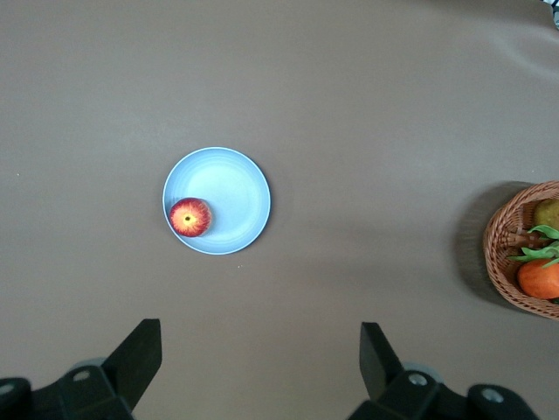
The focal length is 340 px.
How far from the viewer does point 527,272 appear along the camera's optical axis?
0.619 meters

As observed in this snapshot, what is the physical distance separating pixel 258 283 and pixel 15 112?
1.824 feet

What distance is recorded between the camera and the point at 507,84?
2.091 feet

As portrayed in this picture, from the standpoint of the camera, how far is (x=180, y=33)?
61.5 cm

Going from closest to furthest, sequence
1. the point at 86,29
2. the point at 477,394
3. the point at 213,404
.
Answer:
the point at 477,394, the point at 86,29, the point at 213,404

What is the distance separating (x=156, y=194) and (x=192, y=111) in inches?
6.71

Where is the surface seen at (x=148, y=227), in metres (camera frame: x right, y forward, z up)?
(-0.256, 0.649, -0.027)

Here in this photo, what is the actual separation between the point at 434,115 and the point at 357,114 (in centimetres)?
14.8

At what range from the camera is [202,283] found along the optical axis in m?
0.663

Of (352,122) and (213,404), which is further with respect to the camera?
(213,404)

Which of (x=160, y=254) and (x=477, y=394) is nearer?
(x=477, y=394)

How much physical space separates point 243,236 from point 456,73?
507 millimetres

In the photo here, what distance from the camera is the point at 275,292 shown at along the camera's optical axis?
66.7 centimetres

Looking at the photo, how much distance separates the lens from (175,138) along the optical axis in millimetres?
633

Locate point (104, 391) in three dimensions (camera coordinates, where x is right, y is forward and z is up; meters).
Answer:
(-0.050, 0.095, -0.050)

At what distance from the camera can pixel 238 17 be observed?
61.4 cm

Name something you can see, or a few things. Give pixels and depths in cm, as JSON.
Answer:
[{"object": "blue plate", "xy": [231, 187], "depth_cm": 63.9}, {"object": "apple", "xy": [190, 218], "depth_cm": 58.7}]

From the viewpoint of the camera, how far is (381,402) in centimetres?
8.9
